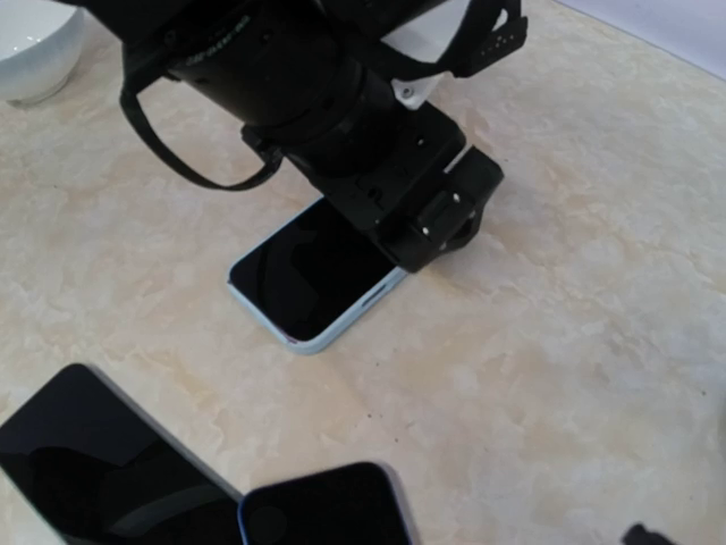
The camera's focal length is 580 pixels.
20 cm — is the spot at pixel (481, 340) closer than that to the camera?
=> no
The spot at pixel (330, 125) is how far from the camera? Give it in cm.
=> I'd estimate 22.9 cm.
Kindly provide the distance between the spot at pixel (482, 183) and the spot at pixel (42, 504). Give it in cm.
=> Approximately 26.4 cm.
